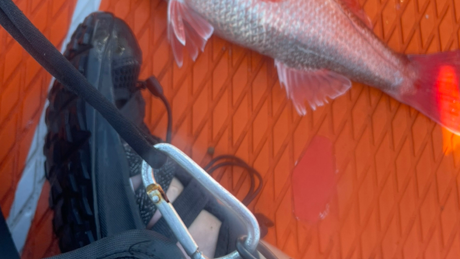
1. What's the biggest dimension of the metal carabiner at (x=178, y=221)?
Around 7.0 cm
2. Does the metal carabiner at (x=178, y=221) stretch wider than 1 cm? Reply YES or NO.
YES
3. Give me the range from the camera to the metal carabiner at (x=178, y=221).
Around 27.8 cm
